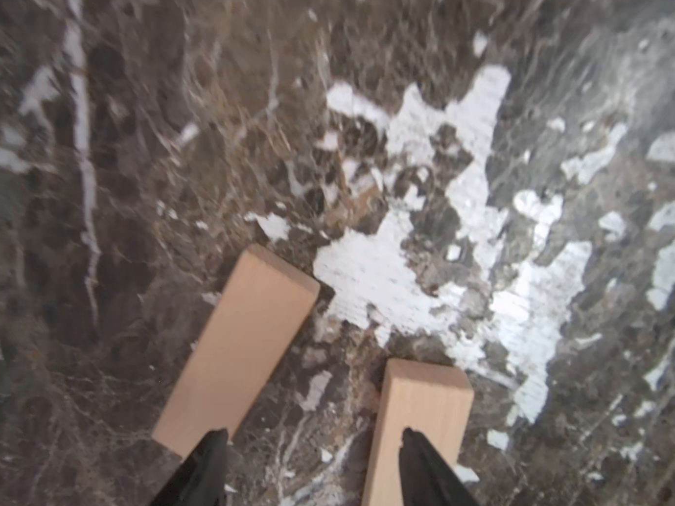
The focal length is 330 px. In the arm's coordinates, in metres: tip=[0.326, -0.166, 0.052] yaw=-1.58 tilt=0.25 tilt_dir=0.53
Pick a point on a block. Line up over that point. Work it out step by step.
Block: at (269, 293)
Where the gripper would land: (326, 369)
Error right in the picture ≈ -0.018 m
Error up in the picture ≈ 0.035 m
Picture right, in the arm's axes = (cos(yaw), sin(yaw)) = (cos(-1.58), sin(-1.58)) = (-0.009, -1.000)
Picture up, in the arm's axes = (-sin(yaw), cos(yaw)) = (1.000, -0.009)
Move = error right · picture right + error up · picture up = -0.018 · (-0.009, -1.000) + 0.035 · (1.000, -0.009) = (0.035, 0.018) m
Target = tip + move = (0.326, -0.166) + (0.035, 0.018) = (0.361, -0.148) m
Length of the move = √(0.035² + 0.018²) = 0.039 m
Lined up already (within 0.02 m)? 0.039 ≥ 0.02, so no
